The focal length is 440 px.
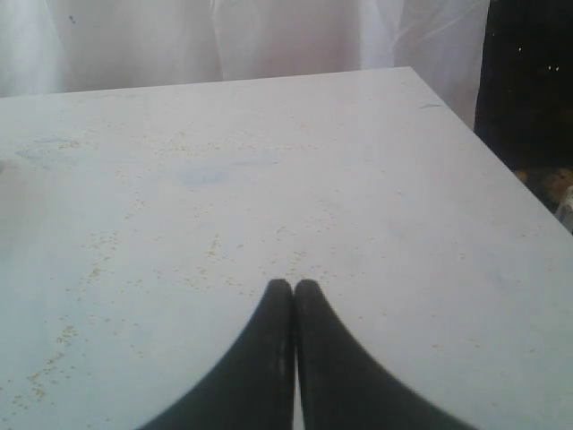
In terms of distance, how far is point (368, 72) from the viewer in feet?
2.256

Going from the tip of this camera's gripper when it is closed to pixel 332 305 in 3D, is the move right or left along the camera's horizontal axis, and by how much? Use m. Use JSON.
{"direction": "right", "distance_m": 0.032}

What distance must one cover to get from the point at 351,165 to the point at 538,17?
0.937 meters

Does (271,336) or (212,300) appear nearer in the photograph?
(271,336)

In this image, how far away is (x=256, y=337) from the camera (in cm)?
8.7

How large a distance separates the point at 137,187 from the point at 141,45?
0.360m

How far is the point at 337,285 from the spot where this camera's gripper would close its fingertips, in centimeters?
21.8

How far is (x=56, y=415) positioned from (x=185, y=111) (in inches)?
16.75

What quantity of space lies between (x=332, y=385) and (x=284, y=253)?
0.973ft

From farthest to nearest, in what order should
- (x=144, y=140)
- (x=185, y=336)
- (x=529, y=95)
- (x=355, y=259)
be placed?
(x=529, y=95)
(x=144, y=140)
(x=355, y=259)
(x=185, y=336)

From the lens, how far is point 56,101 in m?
0.665

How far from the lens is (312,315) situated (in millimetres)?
94

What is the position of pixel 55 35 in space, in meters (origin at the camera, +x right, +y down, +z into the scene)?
(-0.361, -0.253, 0.700)

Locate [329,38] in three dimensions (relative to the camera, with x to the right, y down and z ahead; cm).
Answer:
(7.2, -25.8, 72.8)

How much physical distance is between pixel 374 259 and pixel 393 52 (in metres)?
0.496

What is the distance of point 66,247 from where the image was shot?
38.4 centimetres

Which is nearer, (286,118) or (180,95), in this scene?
(286,118)

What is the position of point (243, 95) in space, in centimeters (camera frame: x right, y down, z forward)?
(-6.1, -14.7, 64.5)

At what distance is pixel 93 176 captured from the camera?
0.478m

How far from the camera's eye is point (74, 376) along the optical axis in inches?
11.12

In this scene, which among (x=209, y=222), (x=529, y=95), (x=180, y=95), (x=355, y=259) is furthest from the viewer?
(x=529, y=95)

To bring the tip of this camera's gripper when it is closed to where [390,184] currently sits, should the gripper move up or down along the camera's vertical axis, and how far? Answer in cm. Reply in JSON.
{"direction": "up", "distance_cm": 4.6}

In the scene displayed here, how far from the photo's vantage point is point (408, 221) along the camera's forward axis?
1.271 feet

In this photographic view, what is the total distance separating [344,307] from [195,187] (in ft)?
0.692

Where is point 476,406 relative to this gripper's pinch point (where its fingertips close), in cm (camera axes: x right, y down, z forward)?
(10.6, 8.5, 13.1)

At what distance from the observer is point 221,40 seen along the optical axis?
72.3cm
